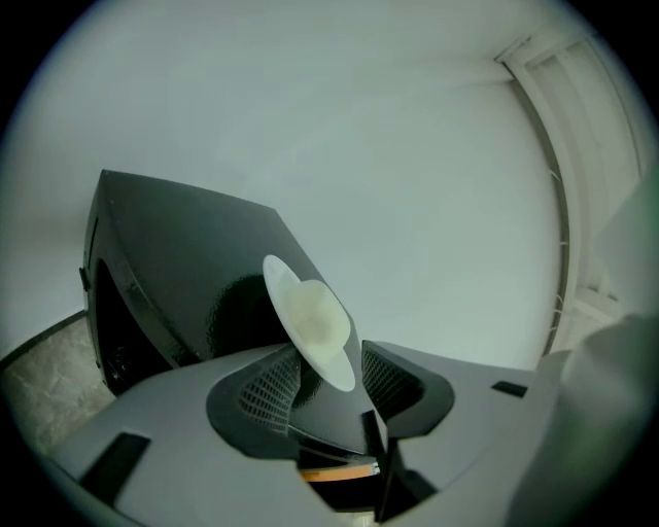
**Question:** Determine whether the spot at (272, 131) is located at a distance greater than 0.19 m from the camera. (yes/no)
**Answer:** Yes

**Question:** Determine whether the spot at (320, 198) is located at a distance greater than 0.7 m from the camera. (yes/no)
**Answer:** No

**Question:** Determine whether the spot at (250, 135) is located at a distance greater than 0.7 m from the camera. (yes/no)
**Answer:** No

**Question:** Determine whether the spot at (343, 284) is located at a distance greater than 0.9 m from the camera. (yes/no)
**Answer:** No

